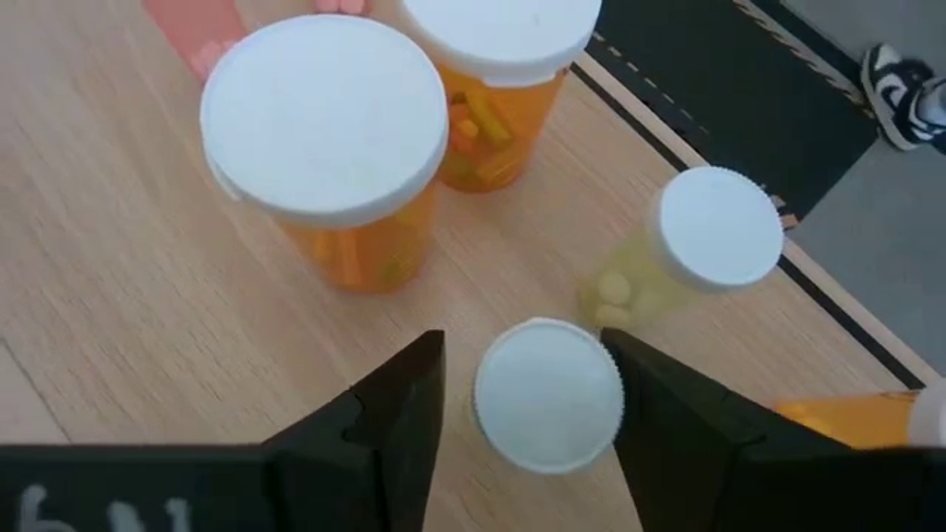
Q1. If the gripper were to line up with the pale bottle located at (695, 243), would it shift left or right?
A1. right

